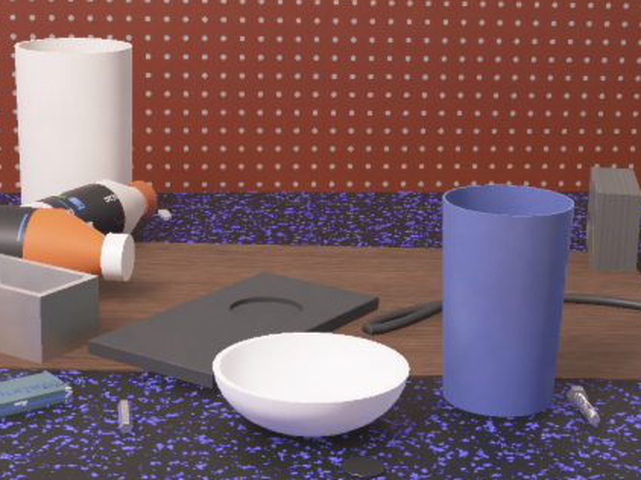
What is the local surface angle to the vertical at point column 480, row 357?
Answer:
approximately 3°
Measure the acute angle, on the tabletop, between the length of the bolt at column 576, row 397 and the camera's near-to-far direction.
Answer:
approximately 6°
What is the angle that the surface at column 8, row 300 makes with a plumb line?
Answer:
approximately 0°
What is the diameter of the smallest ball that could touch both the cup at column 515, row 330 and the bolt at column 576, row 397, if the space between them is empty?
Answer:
approximately 7 millimetres
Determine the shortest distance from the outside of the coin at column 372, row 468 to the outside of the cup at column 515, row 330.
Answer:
approximately 81 millimetres
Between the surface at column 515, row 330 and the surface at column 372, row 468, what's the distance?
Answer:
approximately 110 millimetres
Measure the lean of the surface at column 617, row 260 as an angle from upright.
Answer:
approximately 0°
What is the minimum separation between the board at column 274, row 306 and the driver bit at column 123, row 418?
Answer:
approximately 47 millimetres
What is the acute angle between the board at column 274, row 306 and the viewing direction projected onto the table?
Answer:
approximately 34°
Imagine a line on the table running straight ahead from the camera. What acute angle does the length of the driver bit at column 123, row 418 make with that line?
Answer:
approximately 10°
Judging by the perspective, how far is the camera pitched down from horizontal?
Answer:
approximately 16°
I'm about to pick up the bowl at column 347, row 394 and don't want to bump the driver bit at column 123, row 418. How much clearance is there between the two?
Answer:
approximately 47 millimetres
